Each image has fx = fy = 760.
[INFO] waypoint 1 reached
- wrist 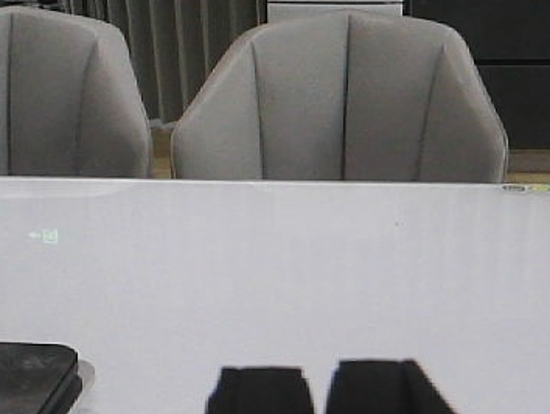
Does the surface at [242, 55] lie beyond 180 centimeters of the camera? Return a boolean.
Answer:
False
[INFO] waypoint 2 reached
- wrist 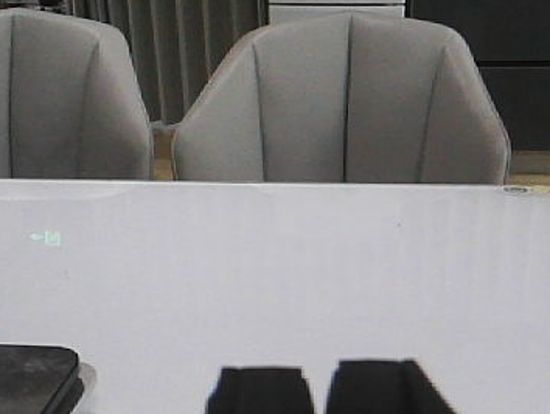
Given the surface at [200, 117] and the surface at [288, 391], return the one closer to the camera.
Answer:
The surface at [288, 391]
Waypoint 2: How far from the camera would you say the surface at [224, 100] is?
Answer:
113.3 centimeters
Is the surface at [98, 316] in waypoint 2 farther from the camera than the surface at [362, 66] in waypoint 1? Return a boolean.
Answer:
False
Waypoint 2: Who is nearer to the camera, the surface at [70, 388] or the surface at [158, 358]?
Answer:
The surface at [70, 388]
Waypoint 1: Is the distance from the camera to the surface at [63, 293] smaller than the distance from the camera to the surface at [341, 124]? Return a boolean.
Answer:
True
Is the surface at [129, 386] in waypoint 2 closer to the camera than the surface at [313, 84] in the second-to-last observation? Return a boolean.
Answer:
True
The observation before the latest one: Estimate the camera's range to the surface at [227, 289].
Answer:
63.2 centimeters
